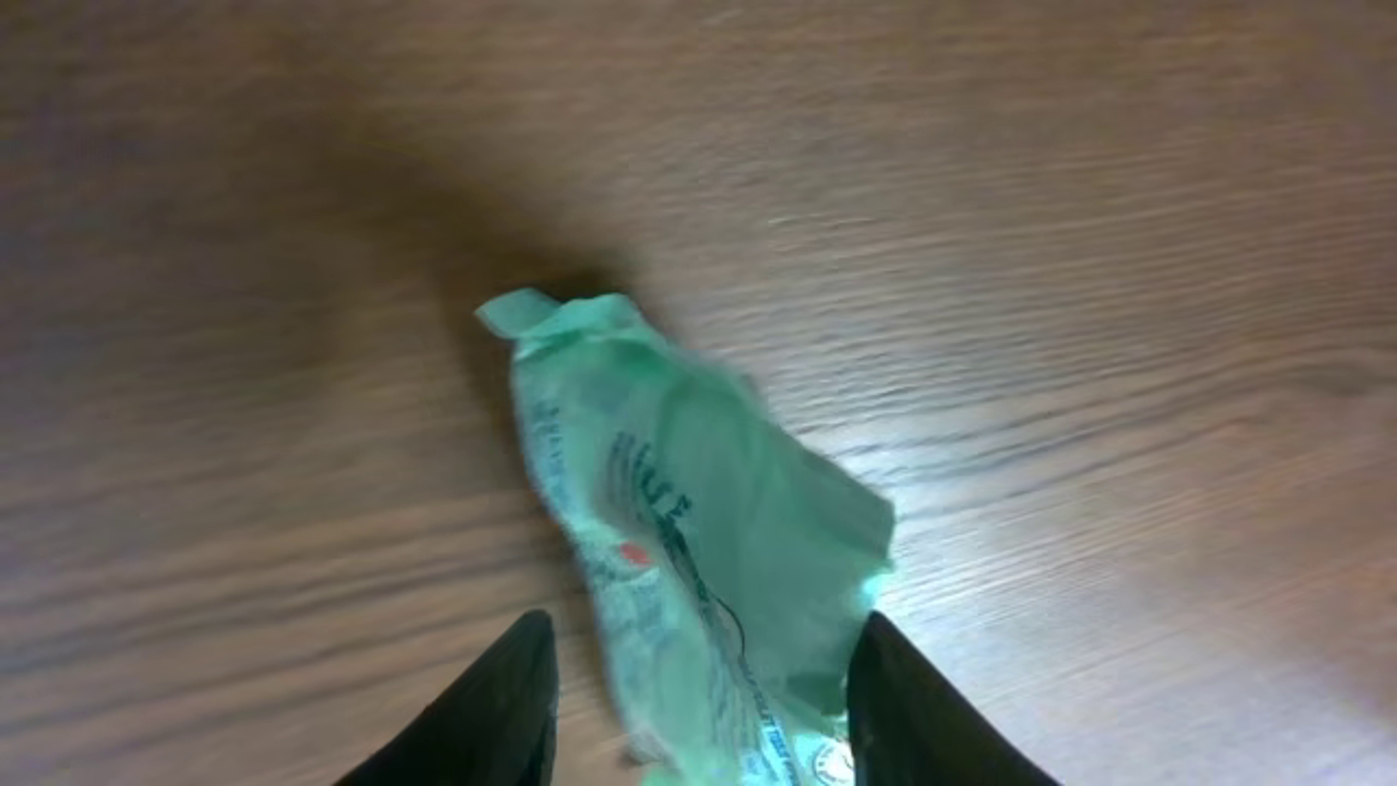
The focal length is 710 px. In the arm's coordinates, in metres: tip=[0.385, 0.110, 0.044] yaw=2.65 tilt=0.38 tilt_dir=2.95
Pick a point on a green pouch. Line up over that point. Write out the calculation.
Green pouch: pixel (730, 536)
Where the gripper would land: (690, 651)
Gap right in the picture ≈ 0.007 m
Gap up in the picture ≈ 0.013 m
Picture right, in the arm's axes = (cos(yaw), sin(yaw)) = (cos(2.65), sin(2.65)) = (-0.882, 0.472)
Picture up, in the arm's axes = (-sin(yaw), cos(yaw)) = (-0.472, -0.882)
Move = gap right × picture right + gap up × picture up = 0.007 × (-0.882, 0.472) + 0.013 × (-0.472, -0.882) = (-0.012, -0.008) m
Goal = tip + move = (0.385, 0.110) + (-0.012, -0.008) = (0.373, 0.102) m
Distance to move = √((-0.012)² + (-0.008)²) = 0.014 m
Lined up already (within 0.02 m)? 0.014 < 0.02, so yes
